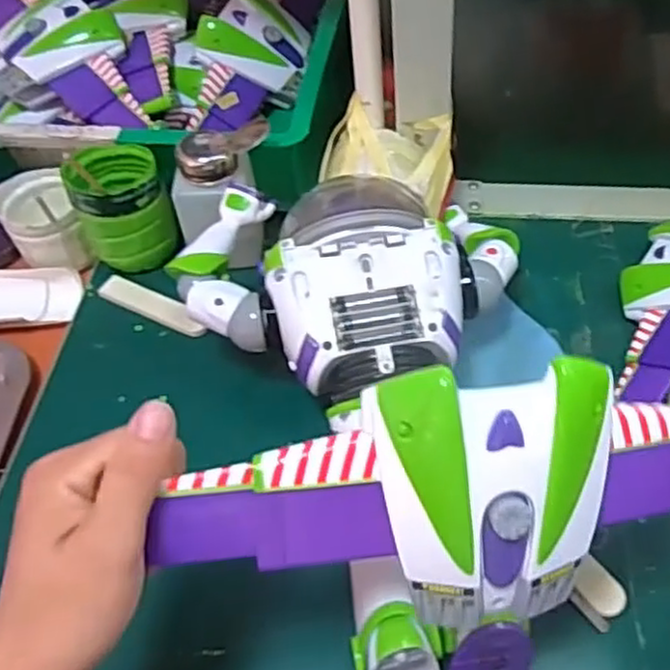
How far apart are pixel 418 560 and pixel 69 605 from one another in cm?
12.2

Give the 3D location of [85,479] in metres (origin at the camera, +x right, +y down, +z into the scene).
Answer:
(-0.086, 0.050, 0.272)

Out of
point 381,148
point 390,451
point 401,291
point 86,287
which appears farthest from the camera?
point 86,287

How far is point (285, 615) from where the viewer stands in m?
0.425

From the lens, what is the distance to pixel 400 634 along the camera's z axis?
35.2 centimetres

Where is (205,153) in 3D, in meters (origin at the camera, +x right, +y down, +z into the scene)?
(-0.086, -0.126, 0.501)

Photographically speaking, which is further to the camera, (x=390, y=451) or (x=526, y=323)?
(x=526, y=323)

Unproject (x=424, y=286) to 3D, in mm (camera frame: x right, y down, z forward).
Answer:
(56, -30, 431)

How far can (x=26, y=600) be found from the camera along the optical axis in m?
0.261

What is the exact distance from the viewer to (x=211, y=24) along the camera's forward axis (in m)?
0.638

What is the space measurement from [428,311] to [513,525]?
0.183 meters

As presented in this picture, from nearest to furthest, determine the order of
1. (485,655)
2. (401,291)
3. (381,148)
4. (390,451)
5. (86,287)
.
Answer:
(390,451) → (485,655) → (401,291) → (381,148) → (86,287)

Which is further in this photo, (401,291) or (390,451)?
(401,291)

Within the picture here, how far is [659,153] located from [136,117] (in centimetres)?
132.1

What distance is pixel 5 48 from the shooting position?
61.7cm

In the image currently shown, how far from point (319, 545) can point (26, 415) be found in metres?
0.293

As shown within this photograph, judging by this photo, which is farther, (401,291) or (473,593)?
(401,291)

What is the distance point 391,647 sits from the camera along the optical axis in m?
0.349

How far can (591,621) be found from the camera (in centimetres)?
39.4

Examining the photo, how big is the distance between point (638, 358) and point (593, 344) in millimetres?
40

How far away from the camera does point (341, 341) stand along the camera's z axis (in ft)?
1.387

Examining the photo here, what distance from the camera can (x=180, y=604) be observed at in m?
0.404

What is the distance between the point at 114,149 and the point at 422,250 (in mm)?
254
